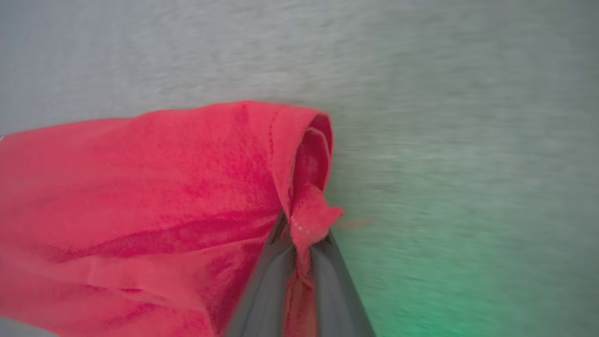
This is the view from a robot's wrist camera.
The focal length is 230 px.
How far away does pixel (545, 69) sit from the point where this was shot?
Approximately 8.3 centimeters.
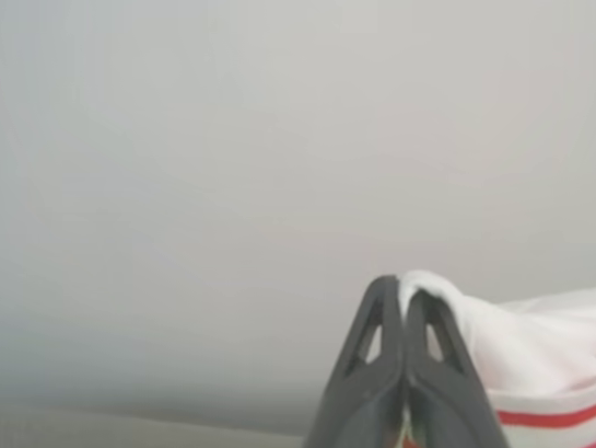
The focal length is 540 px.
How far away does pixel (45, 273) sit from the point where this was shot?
Approximately 42.7 centimeters.
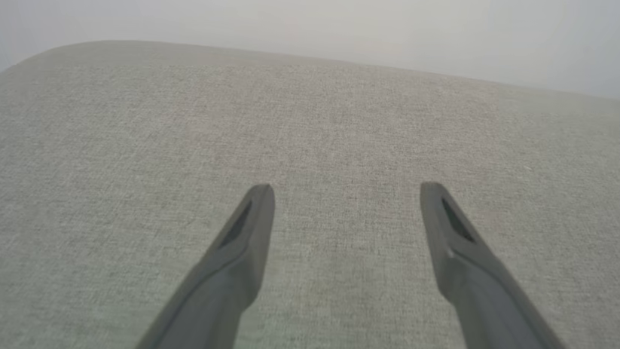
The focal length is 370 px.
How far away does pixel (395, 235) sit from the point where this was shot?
Approximately 19.7 centimeters.
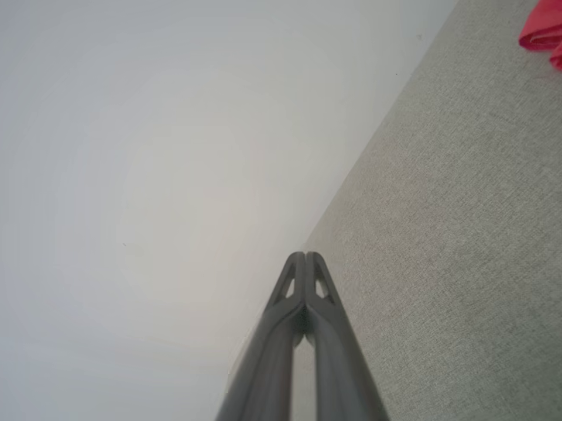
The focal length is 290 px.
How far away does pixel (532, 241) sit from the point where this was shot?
Approximately 13.7 centimeters.
